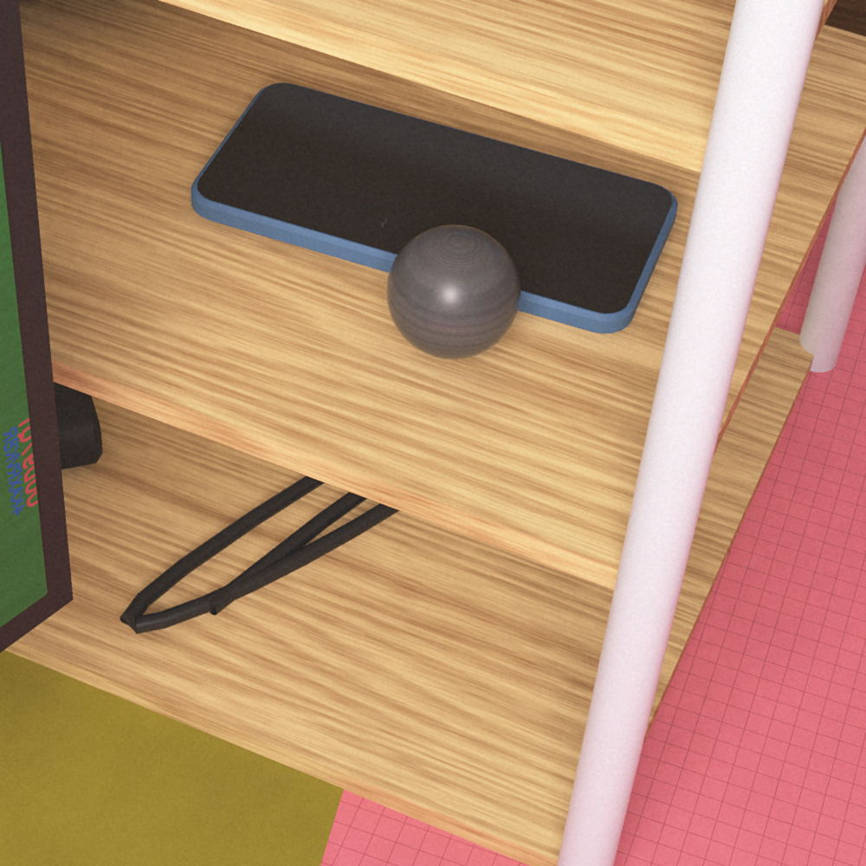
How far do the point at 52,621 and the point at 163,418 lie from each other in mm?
151

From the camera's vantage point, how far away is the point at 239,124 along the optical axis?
2.201 feet

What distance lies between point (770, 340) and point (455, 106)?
0.211m

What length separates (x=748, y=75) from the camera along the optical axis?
427 millimetres

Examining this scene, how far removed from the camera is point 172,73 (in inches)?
27.62

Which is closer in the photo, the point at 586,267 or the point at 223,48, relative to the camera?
the point at 586,267

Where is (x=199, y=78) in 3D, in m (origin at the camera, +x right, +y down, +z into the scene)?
(-0.080, -0.122, 0.700)

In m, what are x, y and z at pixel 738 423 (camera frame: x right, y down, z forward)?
(0.122, -0.004, 0.811)

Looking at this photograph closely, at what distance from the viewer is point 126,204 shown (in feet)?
2.137

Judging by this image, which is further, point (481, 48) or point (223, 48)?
point (223, 48)

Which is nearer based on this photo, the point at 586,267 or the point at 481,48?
the point at 481,48

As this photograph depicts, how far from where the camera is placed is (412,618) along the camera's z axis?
2.397 feet

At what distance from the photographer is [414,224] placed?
0.642 metres

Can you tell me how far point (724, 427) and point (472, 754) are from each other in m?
0.158

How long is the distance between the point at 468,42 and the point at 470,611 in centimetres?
30.4

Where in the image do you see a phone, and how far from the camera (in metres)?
(429,178), 0.658 metres

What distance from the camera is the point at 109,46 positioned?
0.710 meters

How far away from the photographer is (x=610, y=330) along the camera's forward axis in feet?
2.040
